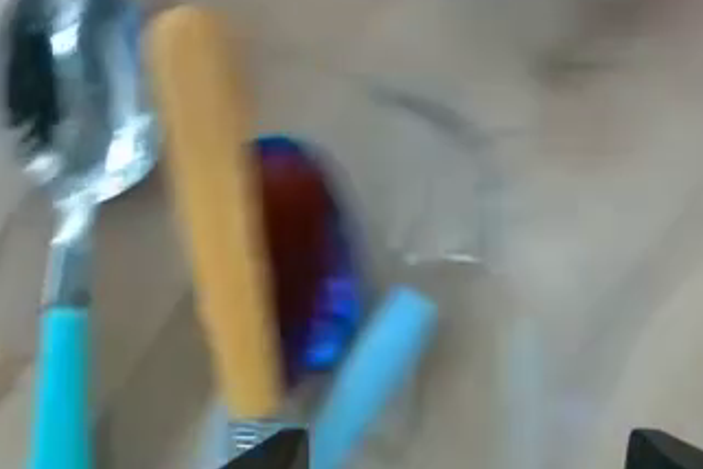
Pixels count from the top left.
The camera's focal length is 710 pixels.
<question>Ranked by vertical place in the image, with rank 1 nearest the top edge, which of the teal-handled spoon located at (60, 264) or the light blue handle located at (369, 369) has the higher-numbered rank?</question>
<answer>the light blue handle</answer>
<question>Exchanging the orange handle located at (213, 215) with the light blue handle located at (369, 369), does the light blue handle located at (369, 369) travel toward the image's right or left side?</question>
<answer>left</answer>
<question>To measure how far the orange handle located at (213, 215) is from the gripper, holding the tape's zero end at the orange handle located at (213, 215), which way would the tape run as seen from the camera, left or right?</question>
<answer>right</answer>
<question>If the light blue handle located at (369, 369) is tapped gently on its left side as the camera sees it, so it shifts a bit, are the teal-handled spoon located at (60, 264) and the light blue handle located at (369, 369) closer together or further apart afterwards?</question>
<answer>further apart</answer>
